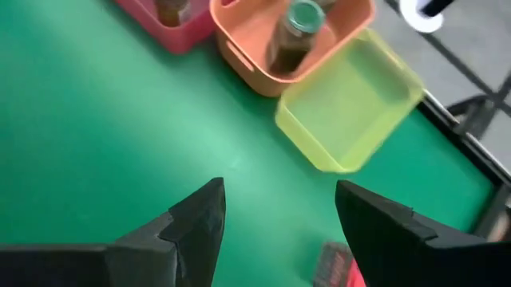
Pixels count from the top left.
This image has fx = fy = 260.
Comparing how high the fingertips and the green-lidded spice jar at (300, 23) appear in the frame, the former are lower.
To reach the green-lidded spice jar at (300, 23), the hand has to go right.
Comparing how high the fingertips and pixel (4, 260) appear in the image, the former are higher.
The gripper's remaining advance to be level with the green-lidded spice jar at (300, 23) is 22 cm.
